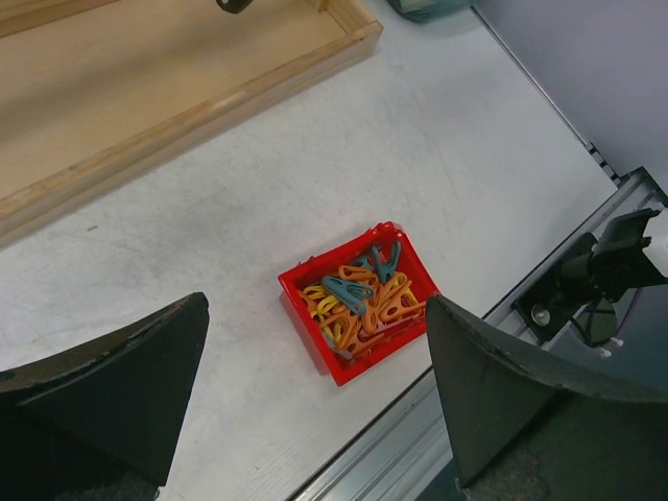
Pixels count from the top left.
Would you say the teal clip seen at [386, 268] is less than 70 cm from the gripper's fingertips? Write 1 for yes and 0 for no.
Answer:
1
